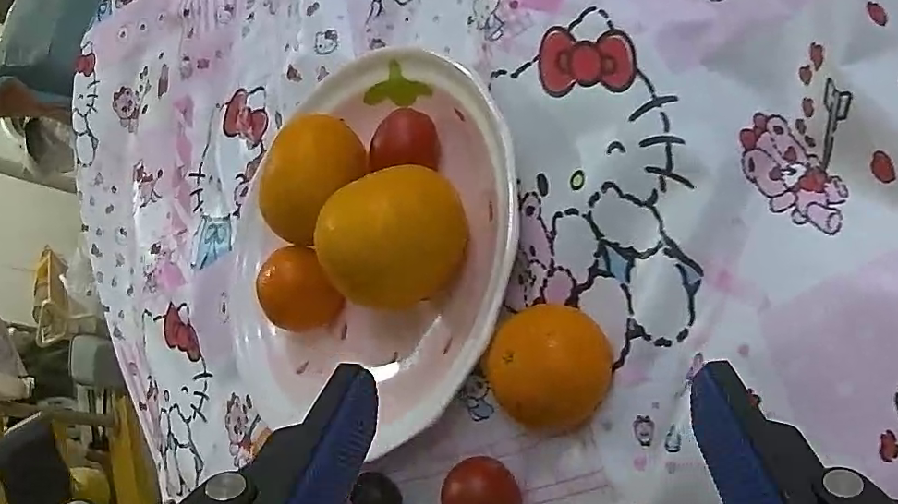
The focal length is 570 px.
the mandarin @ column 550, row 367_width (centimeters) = 4.2
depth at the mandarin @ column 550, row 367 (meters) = 0.175
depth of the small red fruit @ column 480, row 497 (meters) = 0.189
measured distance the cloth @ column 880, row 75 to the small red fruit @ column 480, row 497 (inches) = 7.8
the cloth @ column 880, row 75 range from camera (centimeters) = 15.1
